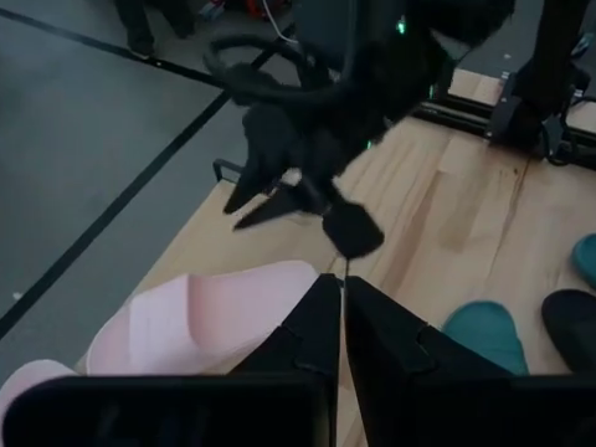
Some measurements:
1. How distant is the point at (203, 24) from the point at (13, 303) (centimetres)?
Roughly 197.8 cm in a straight line.
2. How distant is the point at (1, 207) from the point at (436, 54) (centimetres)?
Roughly 216.4 cm in a straight line.
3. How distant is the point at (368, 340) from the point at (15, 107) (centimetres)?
Roughly 279.3 cm in a straight line.
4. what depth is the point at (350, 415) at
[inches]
Approximately 20.2 in.
